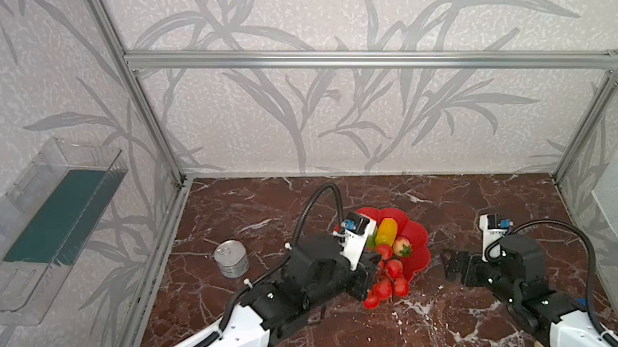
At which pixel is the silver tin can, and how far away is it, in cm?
(231, 256), 98.8 cm
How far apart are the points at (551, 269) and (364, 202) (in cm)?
52.8
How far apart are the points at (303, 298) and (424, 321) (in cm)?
45.0
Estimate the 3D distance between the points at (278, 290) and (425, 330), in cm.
45.6
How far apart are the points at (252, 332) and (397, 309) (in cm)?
50.4
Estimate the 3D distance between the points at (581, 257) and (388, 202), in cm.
53.6
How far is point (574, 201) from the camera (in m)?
1.230
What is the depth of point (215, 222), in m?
1.130
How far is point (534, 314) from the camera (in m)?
0.615
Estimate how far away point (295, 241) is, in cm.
57.5
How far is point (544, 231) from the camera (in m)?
1.116
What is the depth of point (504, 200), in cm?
119.1
